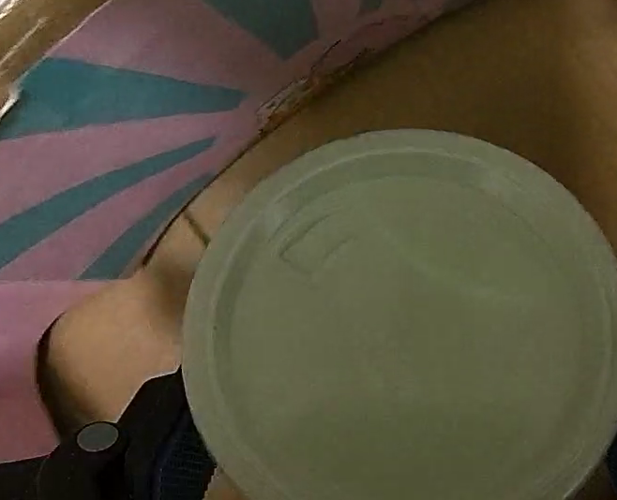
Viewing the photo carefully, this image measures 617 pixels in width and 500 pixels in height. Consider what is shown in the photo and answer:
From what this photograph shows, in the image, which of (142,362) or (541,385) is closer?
(541,385)

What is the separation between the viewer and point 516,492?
77 millimetres

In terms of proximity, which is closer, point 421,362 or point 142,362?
point 421,362

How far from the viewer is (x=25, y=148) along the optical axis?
0.087 m

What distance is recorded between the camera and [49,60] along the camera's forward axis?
73 millimetres

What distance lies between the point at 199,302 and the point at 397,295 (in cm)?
3.2

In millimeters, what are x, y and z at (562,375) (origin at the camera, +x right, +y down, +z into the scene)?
(37, 20, 80)

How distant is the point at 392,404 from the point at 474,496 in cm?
1.9

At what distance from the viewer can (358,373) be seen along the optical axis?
8.6 centimetres

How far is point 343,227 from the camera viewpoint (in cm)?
9.3

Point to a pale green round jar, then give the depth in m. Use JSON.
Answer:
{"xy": [410, 345], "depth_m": 0.086}

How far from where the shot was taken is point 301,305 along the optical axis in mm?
91

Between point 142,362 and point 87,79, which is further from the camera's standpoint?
point 142,362

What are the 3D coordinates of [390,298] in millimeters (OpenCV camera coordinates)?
(12, 7, 88)

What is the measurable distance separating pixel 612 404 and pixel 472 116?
94 mm

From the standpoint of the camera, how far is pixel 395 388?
8.5cm

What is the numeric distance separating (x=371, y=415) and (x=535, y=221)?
40 millimetres

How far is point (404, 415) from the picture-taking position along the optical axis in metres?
0.083
